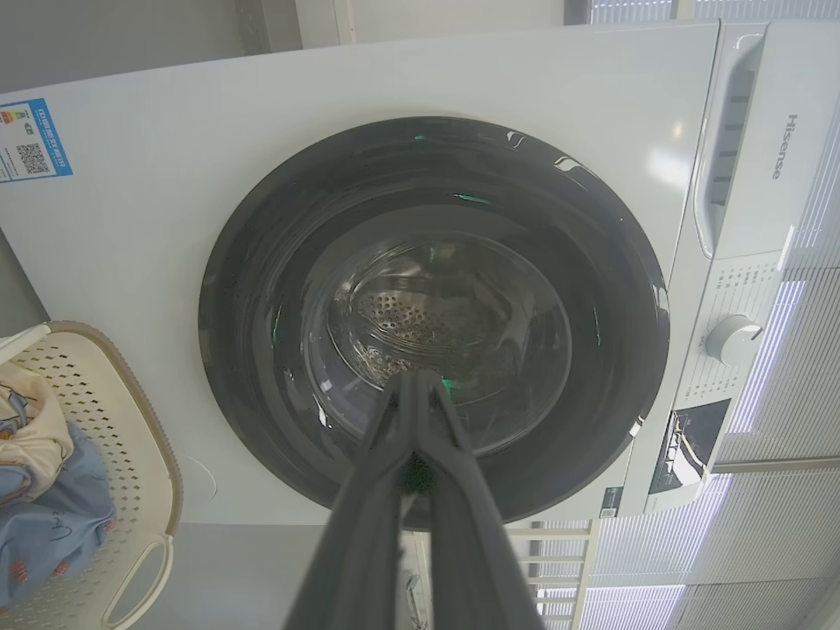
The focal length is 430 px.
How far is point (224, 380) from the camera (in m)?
0.445
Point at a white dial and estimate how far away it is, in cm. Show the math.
Position in the image: (732, 339)
Endpoints: (720, 360), (748, 318)
Span in pixels = sqrt((748 - 720)**2 + (360 - 318)**2) = 50 px
True span ~ 5.1 cm
Distance from the camera = focal length * true span / span in pixels = 430 * 5.1 / 50 = 43.9 cm
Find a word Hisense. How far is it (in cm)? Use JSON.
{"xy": [783, 146], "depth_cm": 34.8}
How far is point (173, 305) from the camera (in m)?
0.450
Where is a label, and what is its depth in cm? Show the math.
Position in the image: (10, 141)
Endpoints: (5, 104), (14, 181)
Span in pixels = sqrt((14 - 5)**2 + (181 - 104)**2) = 78 px
True span ~ 7.0 cm
Distance from the camera = focal length * true span / span in pixels = 430 * 7.0 / 78 = 38.6 cm
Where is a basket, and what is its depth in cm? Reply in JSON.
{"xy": [129, 411], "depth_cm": 46.0}
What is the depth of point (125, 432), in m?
0.469
